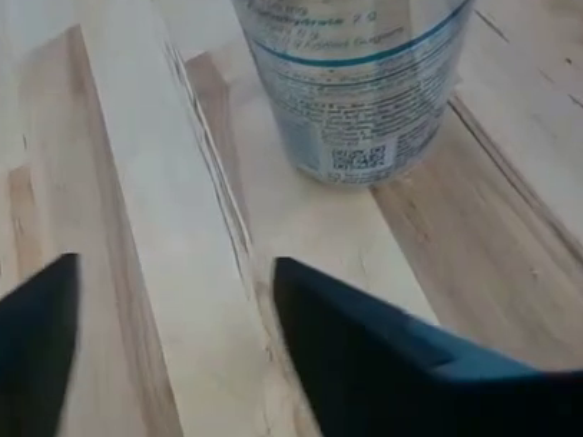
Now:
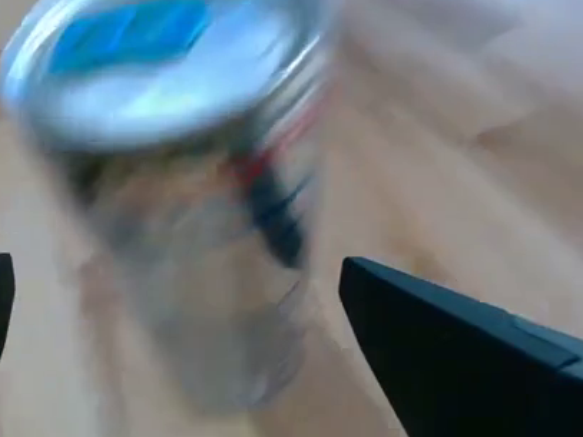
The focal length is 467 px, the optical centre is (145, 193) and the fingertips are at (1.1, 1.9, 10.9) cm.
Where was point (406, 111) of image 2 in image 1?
out of view
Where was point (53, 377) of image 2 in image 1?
[172, 159]
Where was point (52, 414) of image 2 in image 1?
[173, 189]
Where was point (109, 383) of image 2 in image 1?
[226, 159]
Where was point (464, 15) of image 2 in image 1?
out of view
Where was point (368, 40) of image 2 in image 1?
out of view
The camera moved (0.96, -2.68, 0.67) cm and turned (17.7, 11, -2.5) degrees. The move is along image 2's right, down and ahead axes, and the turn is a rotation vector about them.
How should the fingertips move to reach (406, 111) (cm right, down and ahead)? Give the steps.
Match in image 1: out of view, so can't triangulate
Depth ~ 22.5 cm
Right of the camera = (x - centre x) * depth / focal length = (406 - 145) * 22.5 / 467 = 12.6 cm
Down from the camera = (y - centre y) * depth / focal length = (111 - 193) * 22.5 / 467 = -4.0 cm
From the fingertips = (right, down, depth) - fingertips = (12.6, -4.0, 22.5) - (1.1, 1.9, 10.9) = (11.5, -5.9, 11.6) cm
Between the fingers? no
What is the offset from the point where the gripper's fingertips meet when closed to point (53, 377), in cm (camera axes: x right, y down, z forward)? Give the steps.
Match in image 1: (172, 159)
Lens distortion: small
Corrected for the turn = (172, 159) rotated by (-17.7, -11, 2.5) degrees = (79, 305)
Shift in y = 305 - 377 = -72 px
Pixels from centre = 305 - 193 = 112 px
Depth = (focal length * move down - pixels from centre * move ahead) / shift = (467 * (-2.68) - 112 * 0.67) / (-72) = (-1251.56 - 75.04) / (-72) = -1326.6 / (-72) = 18.4 cm
Right of the camera = (x - centre x) * depth / focal length = (53 - 145) * 18.4 / 467 = -3.6 cm
Down from the camera = (y - centre y) * depth / focal length = (377 - 193) * 18.4 / 467 = 7.2 cm
From the fingertips = (right, down, depth) - fingertips = (-3.6, 7.2, 18.4) - (1.1, 1.9, 10.9) = (-4.7, 5.3, 7.5) cm
Between the fingers? no
